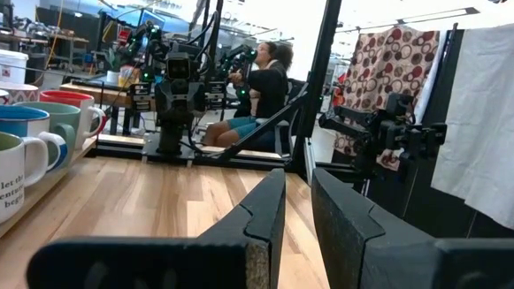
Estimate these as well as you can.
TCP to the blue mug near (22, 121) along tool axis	249 millimeters.
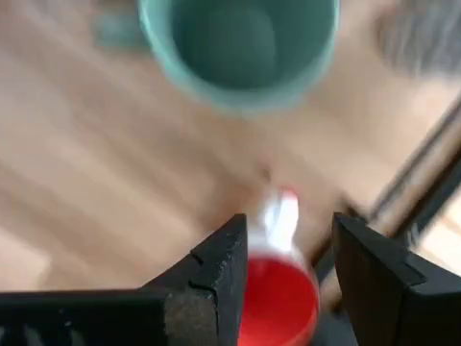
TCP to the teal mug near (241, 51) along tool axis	160 millimeters.
